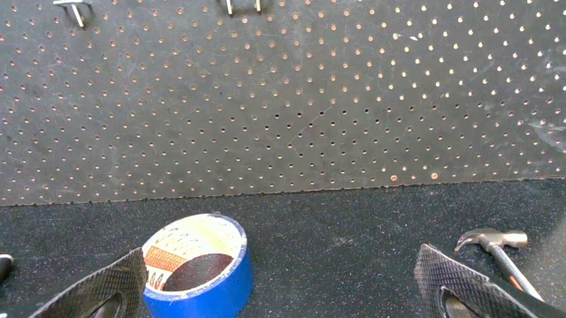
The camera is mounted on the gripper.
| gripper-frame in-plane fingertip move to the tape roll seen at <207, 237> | left 0.074 m / down 0.122 m |
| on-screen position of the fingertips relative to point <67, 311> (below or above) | above |
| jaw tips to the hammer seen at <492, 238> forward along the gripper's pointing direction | 0.130 m |
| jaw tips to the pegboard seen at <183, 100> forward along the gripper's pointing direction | 0.246 m |
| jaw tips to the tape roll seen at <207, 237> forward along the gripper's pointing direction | 0.137 m |
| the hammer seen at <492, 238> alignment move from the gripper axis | right 0.191 m / down 0.114 m |
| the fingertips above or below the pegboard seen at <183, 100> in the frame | below |
